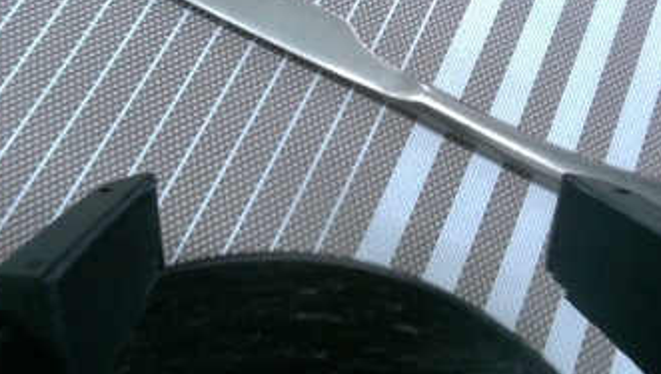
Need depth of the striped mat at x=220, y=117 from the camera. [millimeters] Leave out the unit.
143

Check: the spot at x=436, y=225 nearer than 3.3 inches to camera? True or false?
False

